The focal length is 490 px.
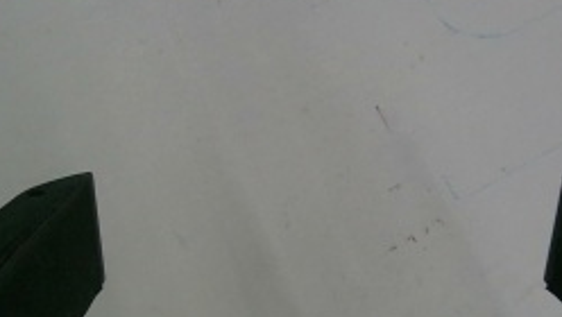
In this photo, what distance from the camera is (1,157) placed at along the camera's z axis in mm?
244

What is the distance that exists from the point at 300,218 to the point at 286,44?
0.10 m

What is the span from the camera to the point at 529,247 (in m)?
0.25

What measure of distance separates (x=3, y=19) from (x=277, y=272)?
0.660 ft

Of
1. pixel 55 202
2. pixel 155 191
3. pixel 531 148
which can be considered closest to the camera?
pixel 55 202

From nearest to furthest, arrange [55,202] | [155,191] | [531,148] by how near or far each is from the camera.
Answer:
[55,202] < [155,191] < [531,148]

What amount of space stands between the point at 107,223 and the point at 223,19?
12.8 centimetres

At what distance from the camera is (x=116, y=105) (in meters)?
0.26

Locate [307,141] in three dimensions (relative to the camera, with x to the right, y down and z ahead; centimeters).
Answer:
(1.4, -0.9, 26.1)

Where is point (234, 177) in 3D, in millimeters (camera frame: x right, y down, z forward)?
(-24, 10, 251)

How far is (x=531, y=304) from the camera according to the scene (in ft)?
0.80

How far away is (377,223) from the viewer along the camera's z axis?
0.822ft

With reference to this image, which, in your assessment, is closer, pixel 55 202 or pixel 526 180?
pixel 55 202

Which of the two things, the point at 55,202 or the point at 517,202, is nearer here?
the point at 55,202

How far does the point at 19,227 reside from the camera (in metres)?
0.07

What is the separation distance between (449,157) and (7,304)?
0.24m

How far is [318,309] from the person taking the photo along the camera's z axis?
235 millimetres

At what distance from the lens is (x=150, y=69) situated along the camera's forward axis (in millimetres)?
266

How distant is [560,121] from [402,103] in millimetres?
92

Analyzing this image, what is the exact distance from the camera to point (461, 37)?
289 mm

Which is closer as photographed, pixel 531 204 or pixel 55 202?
pixel 55 202

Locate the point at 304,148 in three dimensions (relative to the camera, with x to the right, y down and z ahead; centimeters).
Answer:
(1.2, -0.5, 25.9)

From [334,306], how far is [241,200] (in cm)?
6.9
